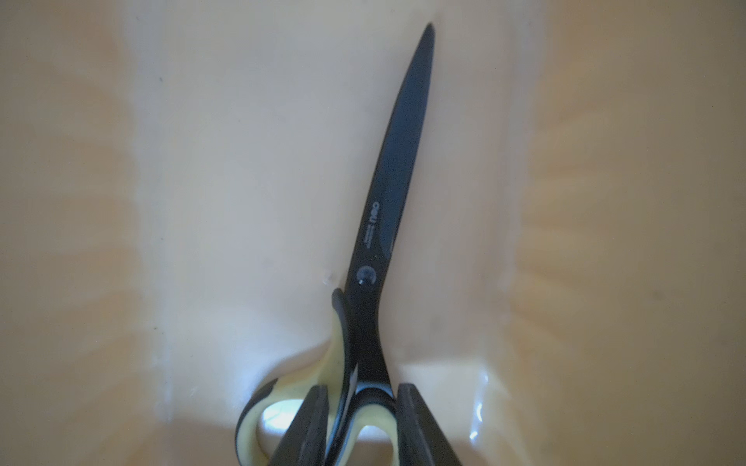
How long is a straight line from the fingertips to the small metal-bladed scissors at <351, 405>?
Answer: about 0.9 cm
